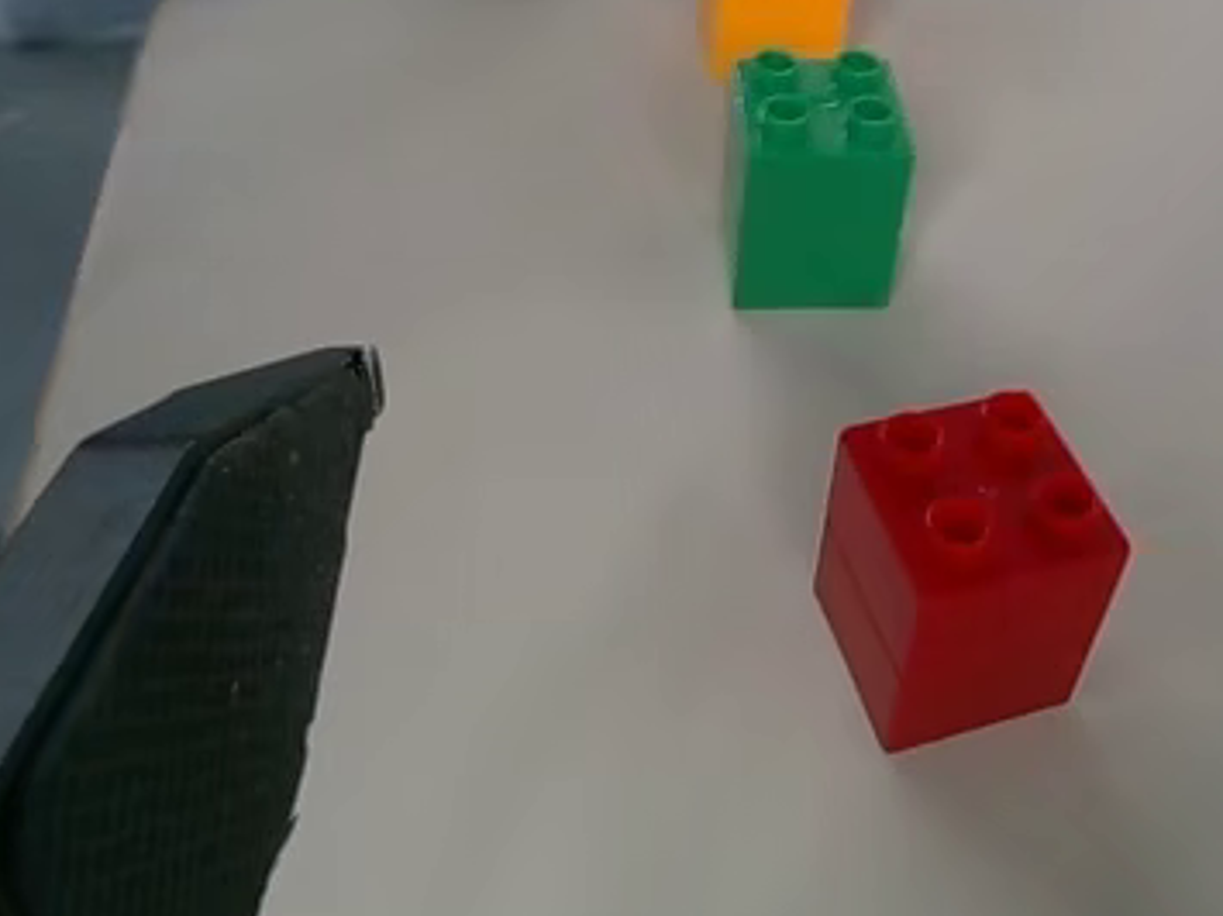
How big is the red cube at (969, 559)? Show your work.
True size ≈ 4.8 cm
Edges: (926, 411), (1016, 715)
Apparent size = sqrt((1016 - 926)^2 + (715 - 411)^2) = 317 px
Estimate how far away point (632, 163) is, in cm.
30.2
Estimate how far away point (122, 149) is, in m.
0.29
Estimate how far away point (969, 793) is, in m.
0.20
